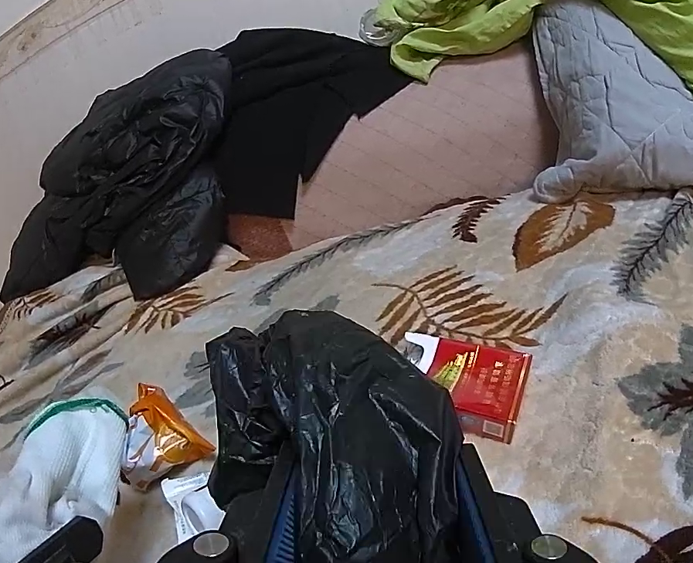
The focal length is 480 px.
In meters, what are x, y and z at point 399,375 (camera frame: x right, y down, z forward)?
(0.013, 0.023, 0.112)

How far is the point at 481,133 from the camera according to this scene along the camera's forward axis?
1.980 feet

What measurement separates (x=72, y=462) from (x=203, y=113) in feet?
1.764

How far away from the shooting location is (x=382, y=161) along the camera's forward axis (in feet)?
2.030

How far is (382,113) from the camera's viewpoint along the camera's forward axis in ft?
2.025

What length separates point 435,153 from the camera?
2.011ft

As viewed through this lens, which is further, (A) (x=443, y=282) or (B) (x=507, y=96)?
(B) (x=507, y=96)

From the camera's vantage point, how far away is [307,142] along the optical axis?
62.4 cm

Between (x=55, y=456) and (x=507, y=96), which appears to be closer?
(x=55, y=456)

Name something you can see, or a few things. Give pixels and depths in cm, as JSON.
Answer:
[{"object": "crumpled black trash bag", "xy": [351, 439], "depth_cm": 10.0}]

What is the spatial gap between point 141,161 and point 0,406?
0.376 m

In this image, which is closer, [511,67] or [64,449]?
[64,449]

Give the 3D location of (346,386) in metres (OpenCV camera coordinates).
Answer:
(0.000, 0.024, 0.109)

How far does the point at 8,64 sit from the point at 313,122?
76.2 cm

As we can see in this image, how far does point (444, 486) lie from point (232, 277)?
0.530 metres

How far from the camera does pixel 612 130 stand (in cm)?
45.0

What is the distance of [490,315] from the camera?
0.364 meters

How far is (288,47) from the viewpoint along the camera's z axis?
730mm
